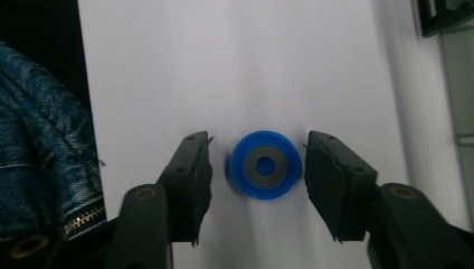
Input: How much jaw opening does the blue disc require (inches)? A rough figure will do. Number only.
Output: 1
